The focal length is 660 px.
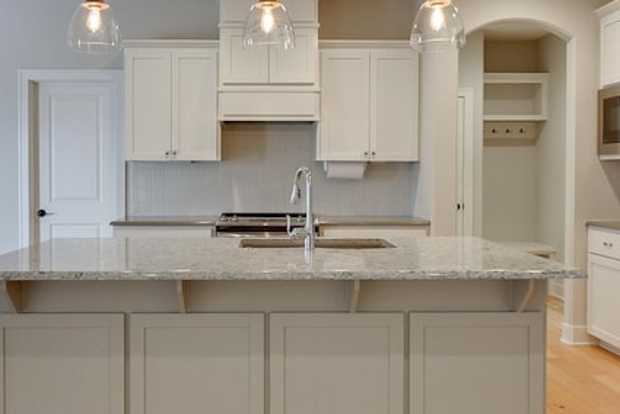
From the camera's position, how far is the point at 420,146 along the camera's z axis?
501cm

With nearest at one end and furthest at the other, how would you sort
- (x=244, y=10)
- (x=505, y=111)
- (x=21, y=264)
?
(x=21, y=264), (x=244, y=10), (x=505, y=111)

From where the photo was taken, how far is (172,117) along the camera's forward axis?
4886 mm

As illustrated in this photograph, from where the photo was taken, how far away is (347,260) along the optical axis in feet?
8.53

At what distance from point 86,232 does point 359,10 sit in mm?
2847

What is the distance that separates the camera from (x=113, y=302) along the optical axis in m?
2.58

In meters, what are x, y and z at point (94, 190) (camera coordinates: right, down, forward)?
(-1.77, -0.14, 5.33)

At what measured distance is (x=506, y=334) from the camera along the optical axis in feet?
8.72

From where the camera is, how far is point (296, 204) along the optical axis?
17.2 ft

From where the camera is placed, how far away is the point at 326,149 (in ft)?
16.4

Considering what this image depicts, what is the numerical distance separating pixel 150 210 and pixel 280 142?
1181mm

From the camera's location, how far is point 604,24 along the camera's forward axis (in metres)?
4.68

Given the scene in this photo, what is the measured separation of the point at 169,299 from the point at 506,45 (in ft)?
17.9

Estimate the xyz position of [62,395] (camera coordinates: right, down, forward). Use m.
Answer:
(-0.97, 0.74, 2.55)

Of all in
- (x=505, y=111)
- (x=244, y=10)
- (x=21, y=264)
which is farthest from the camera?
(x=505, y=111)

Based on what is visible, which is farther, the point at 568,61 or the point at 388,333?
the point at 568,61

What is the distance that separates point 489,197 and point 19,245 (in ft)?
14.9

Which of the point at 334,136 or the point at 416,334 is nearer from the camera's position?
the point at 416,334

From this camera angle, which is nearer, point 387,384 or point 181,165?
point 387,384

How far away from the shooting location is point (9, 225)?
5.22m

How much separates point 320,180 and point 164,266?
3.01m

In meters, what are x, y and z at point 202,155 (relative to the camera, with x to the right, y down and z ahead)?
(-0.81, -0.39, 4.93)

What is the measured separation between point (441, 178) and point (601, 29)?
152 centimetres
